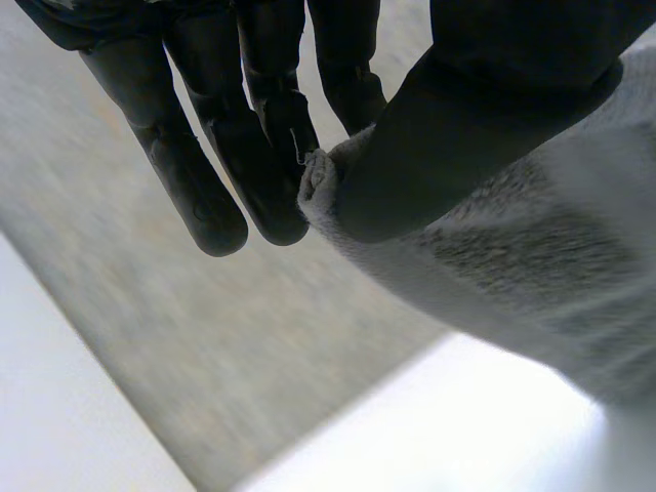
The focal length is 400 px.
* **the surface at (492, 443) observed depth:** 391 mm
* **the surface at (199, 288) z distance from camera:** 621 mm
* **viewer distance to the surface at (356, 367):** 650 mm
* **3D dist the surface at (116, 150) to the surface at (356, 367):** 501 mm
